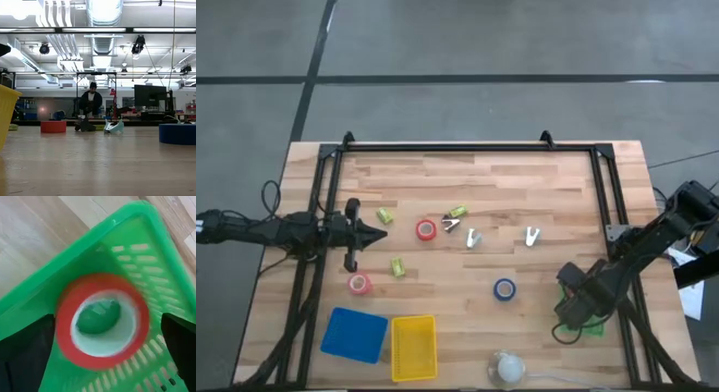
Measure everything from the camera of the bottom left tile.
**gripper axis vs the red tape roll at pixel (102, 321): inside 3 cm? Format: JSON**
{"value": true}

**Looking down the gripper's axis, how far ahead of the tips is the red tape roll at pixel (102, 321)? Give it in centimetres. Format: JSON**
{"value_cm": 2.5}

